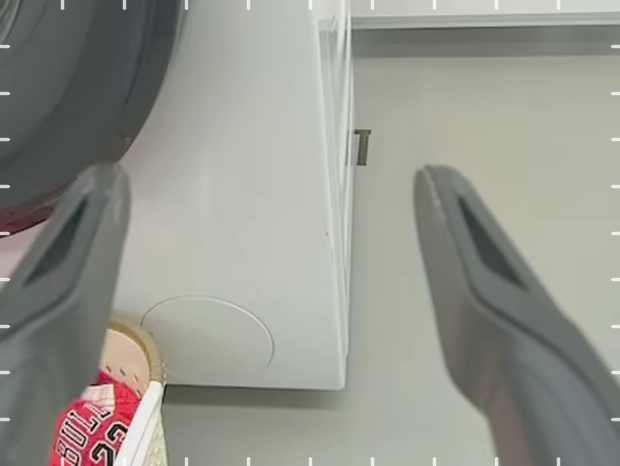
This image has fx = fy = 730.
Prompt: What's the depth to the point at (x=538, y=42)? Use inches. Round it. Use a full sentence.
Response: The z-distance from the camera to the point at (x=538, y=42) is 46 inches.

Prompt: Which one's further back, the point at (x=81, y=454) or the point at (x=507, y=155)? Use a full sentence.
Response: As for the point at (x=81, y=454) and the point at (x=507, y=155), the farther away is the point at (x=507, y=155).

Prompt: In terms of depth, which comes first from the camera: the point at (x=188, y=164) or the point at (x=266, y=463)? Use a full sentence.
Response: Of the point at (x=188, y=164) and the point at (x=266, y=463), the camera is closer to the point at (x=188, y=164).

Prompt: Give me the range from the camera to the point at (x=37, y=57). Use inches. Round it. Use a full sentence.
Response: The depth of the point at (x=37, y=57) is 16 inches.

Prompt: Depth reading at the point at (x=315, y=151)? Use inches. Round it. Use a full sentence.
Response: From the viewpoint of this photo, the point at (x=315, y=151) is 18 inches away.

